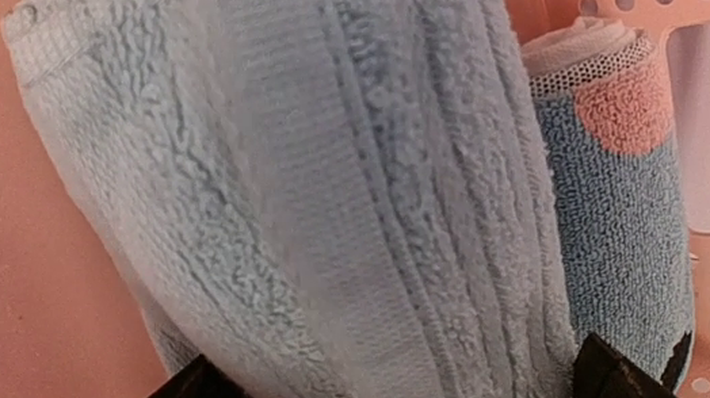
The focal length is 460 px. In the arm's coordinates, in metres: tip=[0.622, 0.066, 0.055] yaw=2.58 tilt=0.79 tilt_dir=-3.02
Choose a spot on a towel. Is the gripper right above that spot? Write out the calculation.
Towel: at (273, 75)
Going straight down, the gripper lands at: (408, 378)
Offset right in the picture ~ -0.039 m
Offset up in the picture ~ 0.060 m
Picture right, in the arm's axes = (cos(yaw), sin(yaw)) = (cos(2.58), sin(2.58)) = (-0.846, 0.533)
Picture up, in the arm's axes = (-sin(yaw), cos(yaw)) = (-0.533, -0.846)
Move = offset right * picture right + offset up * picture up = -0.039 * (-0.846, 0.533) + 0.060 * (-0.533, -0.846) = (0.001, -0.072) m
Target = tip + move = (0.622, 0.066) + (0.001, -0.072) = (0.623, -0.006) m
Distance to move = sqrt(0.001**2 + (-0.072)**2) = 0.072 m
Lined up (within 0.02 m)? 0.072 >= 0.02, so no
